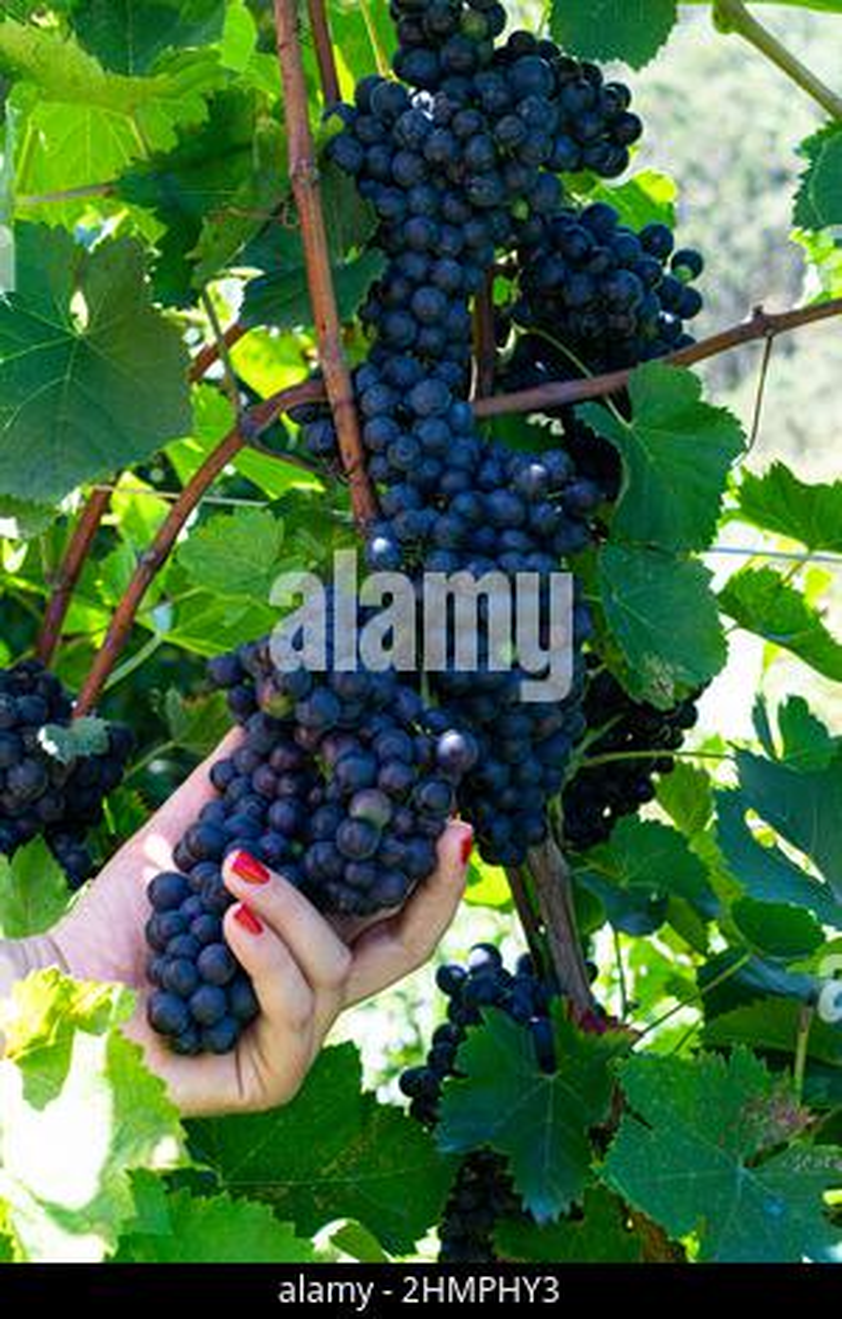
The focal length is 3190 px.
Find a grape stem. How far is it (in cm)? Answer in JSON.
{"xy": [175, 531], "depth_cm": 139.0}
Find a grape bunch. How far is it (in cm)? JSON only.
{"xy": [298, 820], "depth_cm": 123.8}
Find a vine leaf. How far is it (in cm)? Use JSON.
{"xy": [332, 1157], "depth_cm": 137.8}
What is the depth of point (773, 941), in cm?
140.9
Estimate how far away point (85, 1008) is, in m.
1.107
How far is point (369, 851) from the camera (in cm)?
121.0
